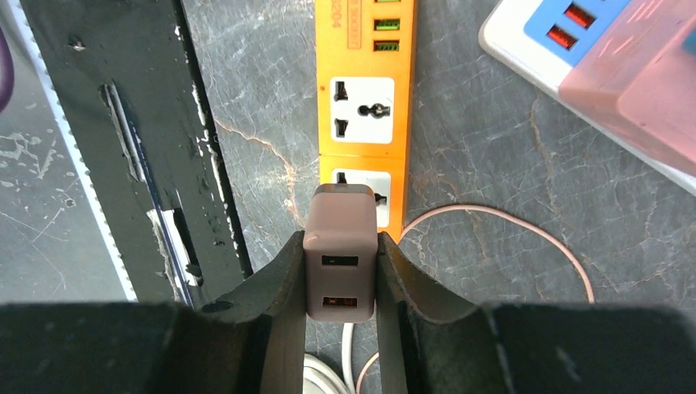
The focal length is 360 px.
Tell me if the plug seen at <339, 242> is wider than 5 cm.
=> No
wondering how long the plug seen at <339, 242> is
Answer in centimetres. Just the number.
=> 5
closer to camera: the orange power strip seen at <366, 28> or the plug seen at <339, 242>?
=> plug
